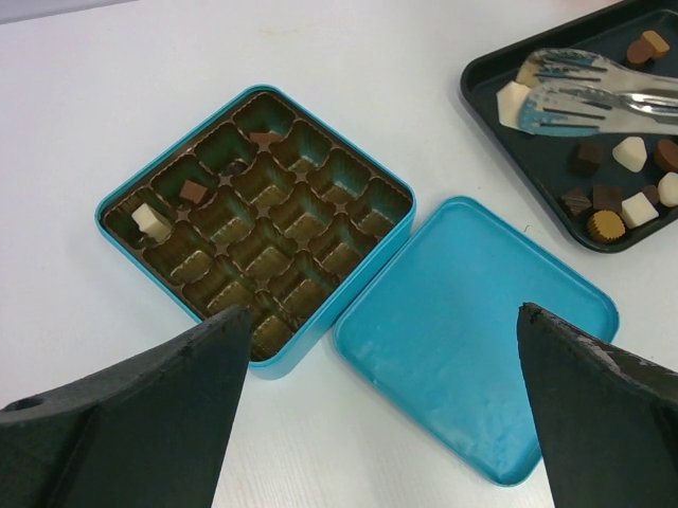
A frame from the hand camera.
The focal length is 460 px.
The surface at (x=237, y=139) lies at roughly 40.5 cm from the camera.
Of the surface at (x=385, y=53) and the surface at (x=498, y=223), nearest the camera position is the surface at (x=498, y=223).
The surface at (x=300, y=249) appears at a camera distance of 37.0 cm.
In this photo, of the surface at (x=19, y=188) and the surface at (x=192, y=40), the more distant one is the surface at (x=192, y=40).
